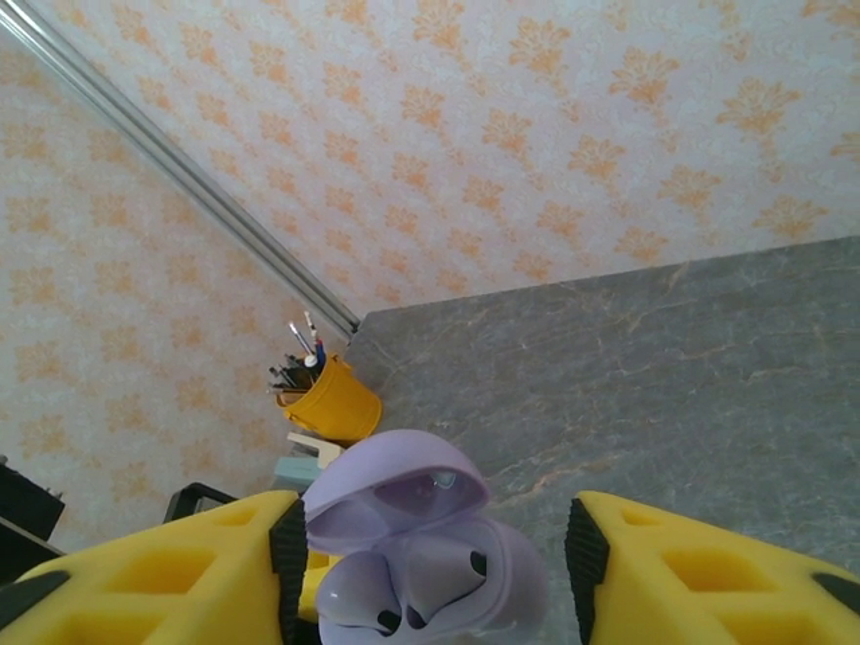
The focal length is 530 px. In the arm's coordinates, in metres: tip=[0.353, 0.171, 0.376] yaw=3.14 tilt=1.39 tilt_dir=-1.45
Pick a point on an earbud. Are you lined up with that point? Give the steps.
Earbud: pixel (356, 597)
Where the gripper would land, going straight down: below the image
Offset right in the image ≈ -0.026 m
Offset up in the image ≈ -0.005 m (as if seen from straight overhead; perspective puts the point's pixel above the landing spot)
Image right, in the arm's axes = (cos(yaw), sin(yaw)) = (cos(3.14), sin(3.14)) = (-1.000, 0.002)
Image up, in the arm's axes = (-sin(yaw), cos(yaw)) = (-0.002, -1.000)
Move = offset right × image right + offset up × image up = -0.026 × (-1.000, 0.002) + (-0.005) × (-0.002, -1.000) = (0.026, 0.005) m
Goal = tip + move = (0.353, 0.171) + (0.026, 0.005) = (0.379, 0.176) m
Length of the move = √(0.026² + 0.005²) = 0.026 m
Lined up (within 0.02 m)? 0.026 ≥ 0.02, so no
